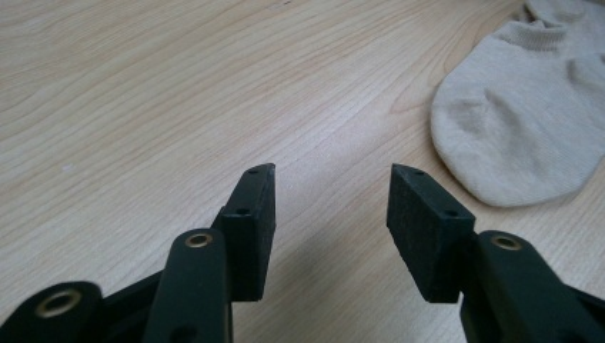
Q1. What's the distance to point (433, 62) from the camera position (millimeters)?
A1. 183 millimeters.

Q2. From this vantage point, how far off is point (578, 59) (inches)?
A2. 6.8 inches.

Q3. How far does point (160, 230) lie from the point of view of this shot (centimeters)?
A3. 13.1 centimeters.

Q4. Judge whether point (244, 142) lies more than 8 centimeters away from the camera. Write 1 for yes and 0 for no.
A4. 1

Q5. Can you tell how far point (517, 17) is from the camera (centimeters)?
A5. 20.3 centimeters.

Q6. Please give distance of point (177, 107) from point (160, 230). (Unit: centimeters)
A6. 6.6 centimeters.

